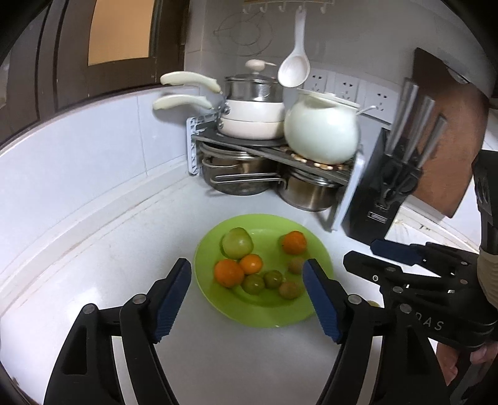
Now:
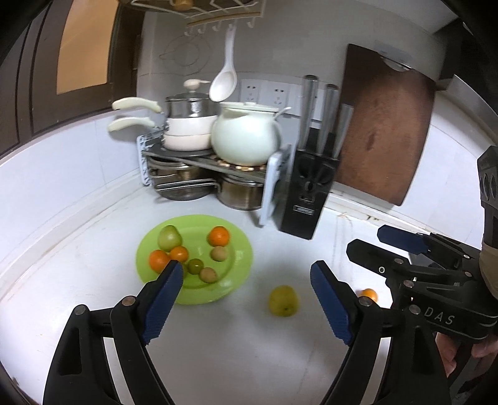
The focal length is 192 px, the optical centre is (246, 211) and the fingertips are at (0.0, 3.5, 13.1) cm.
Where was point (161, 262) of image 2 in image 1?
[233, 275]
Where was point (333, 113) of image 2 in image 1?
[425, 123]
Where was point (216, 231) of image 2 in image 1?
[294, 237]
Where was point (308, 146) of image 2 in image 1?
[395, 152]
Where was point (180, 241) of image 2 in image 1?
[251, 248]
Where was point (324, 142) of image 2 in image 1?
[412, 150]
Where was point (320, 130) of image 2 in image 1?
[410, 137]
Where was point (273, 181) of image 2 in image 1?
[356, 184]
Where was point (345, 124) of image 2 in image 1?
[436, 135]
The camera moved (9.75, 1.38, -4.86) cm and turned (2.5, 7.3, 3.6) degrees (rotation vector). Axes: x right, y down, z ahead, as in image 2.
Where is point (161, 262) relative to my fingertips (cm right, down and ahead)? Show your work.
Match in image 1: (233, 275)
Lens distortion: too large to triangulate
Estimated depth ≈ 28.4 cm
Right of the camera ≈ -14.0 cm
Down from the camera ≈ 8.5 cm
Offset = (right, down, depth) − fingertips = (-14.0, 8.5, 28.4) − (0.0, 3.5, 13.1) = (-14.0, 5.0, 15.3) cm
Would closing now pinch that exact spot? no
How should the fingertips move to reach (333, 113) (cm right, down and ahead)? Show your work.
Match in image 1: (425, 123)
Lens distortion: too large to triangulate
Estimated depth ≈ 24.8 cm
Right of the camera ≈ 13.4 cm
Down from the camera ≈ -15.1 cm
Offset = (right, down, depth) − fingertips = (13.4, -15.1, 24.8) − (0.0, 3.5, 13.1) = (13.4, -18.6, 11.7) cm
Would closing now pinch that exact spot? no
